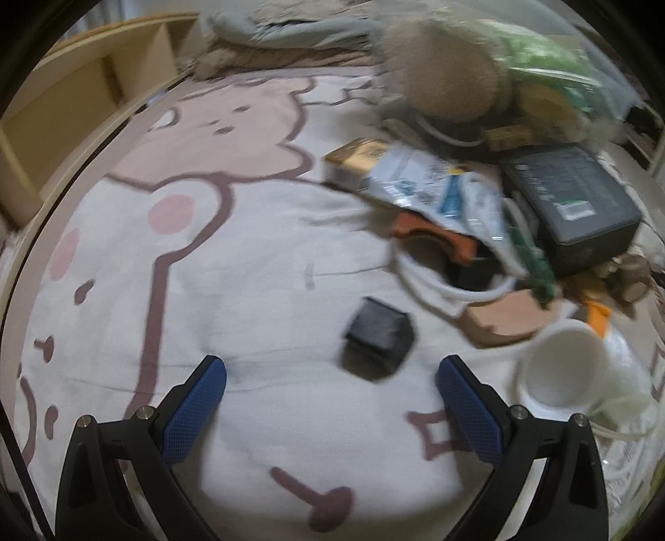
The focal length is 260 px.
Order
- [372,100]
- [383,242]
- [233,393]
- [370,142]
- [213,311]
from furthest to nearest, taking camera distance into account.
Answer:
1. [372,100]
2. [370,142]
3. [383,242]
4. [213,311]
5. [233,393]

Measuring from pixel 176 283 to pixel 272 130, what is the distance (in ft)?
0.697

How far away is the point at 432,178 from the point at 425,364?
0.113 m

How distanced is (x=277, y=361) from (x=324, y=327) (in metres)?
0.028

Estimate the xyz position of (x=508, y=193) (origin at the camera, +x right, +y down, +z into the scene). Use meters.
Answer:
(0.146, -0.076, 0.163)

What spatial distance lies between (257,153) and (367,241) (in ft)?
0.496

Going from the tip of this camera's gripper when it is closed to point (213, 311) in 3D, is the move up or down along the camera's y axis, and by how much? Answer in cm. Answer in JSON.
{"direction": "up", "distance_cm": 2.1}

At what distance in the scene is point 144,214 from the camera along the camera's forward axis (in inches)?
6.28

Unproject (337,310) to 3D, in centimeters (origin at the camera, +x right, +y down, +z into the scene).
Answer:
(0.4, 1.2, 12.8)

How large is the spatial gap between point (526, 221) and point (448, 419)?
5.84 inches

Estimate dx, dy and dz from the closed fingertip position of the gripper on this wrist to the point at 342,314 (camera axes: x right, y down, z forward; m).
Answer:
(0.006, -0.020, -0.004)

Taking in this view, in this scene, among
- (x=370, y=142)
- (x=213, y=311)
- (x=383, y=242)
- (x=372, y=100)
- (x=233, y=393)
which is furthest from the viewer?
(x=372, y=100)

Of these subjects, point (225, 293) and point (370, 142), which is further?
point (370, 142)

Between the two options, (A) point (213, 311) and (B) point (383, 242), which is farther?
(B) point (383, 242)

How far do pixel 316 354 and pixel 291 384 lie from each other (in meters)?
0.018

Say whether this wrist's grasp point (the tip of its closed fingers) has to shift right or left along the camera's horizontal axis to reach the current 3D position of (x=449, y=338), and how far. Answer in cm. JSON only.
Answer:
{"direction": "right", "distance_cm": 6.0}

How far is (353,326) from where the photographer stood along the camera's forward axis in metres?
0.103

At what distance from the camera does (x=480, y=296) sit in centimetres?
11.3

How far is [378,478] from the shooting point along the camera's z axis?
80 mm

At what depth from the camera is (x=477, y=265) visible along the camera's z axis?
123 millimetres

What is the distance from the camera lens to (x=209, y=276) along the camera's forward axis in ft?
0.445

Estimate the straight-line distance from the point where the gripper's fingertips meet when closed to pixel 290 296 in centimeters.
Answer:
3.5

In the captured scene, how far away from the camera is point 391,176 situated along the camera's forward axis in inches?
5.59

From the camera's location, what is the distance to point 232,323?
12.1cm

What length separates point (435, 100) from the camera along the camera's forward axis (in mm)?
184

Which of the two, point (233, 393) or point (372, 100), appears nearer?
point (233, 393)

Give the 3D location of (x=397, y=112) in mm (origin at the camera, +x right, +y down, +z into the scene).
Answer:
(77, -197, 237)
